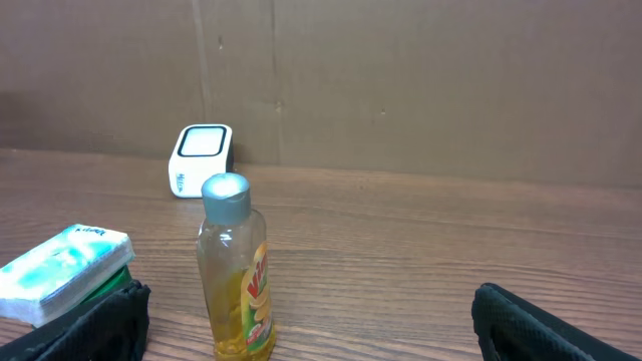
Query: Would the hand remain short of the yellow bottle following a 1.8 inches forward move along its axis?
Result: Yes.
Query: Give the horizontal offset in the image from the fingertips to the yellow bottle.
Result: 2.3 inches left.
